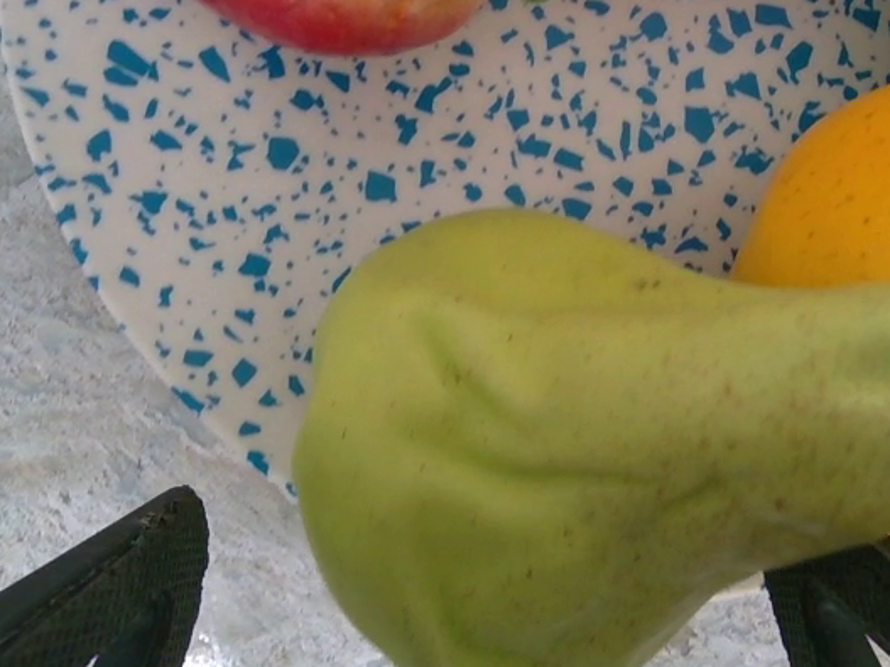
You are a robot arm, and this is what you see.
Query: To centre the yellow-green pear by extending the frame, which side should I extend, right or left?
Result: right
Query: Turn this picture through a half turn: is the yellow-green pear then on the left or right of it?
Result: left
